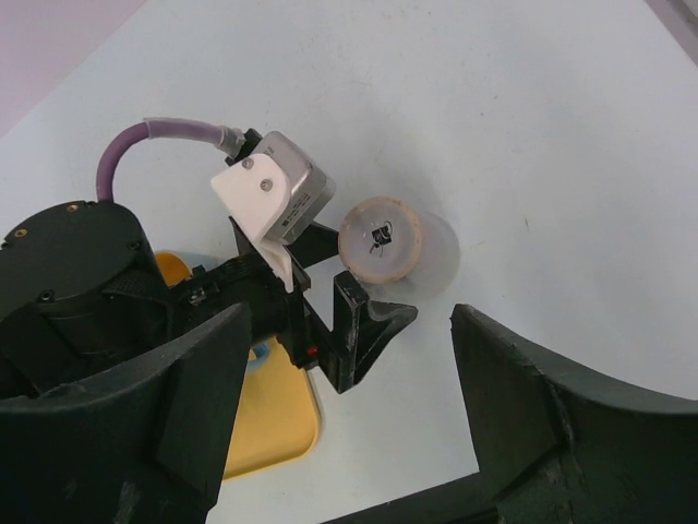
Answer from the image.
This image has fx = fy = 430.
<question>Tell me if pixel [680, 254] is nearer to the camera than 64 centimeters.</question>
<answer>Yes</answer>
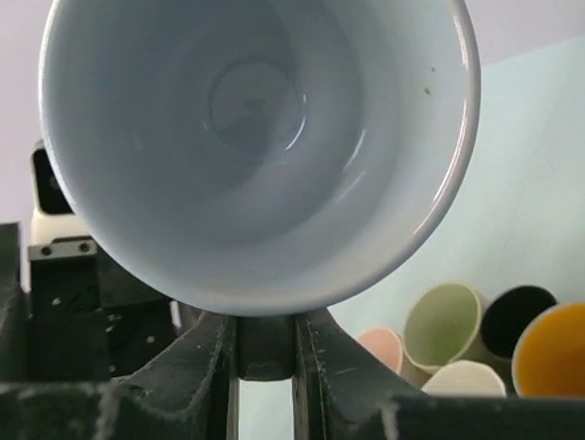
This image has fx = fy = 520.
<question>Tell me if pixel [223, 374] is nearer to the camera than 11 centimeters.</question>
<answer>Yes</answer>
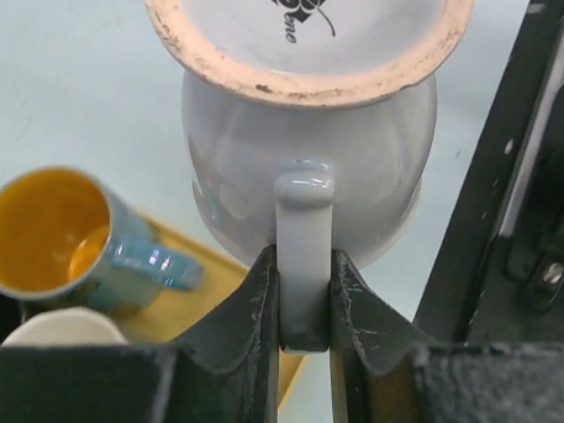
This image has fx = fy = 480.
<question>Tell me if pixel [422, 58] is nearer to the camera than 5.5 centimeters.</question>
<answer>No</answer>
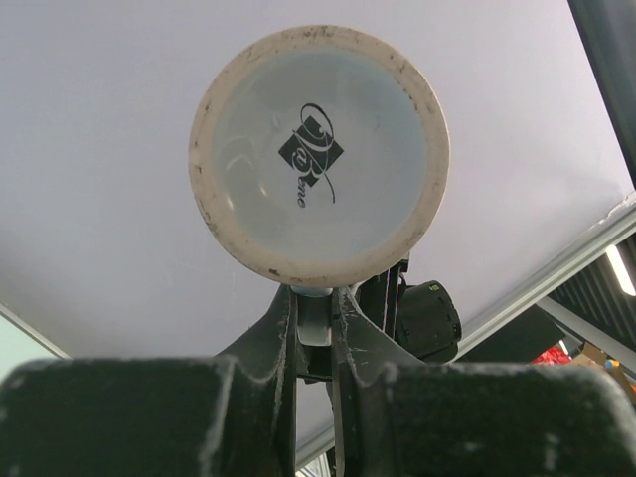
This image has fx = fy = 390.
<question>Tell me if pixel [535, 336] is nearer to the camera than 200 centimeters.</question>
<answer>Yes</answer>
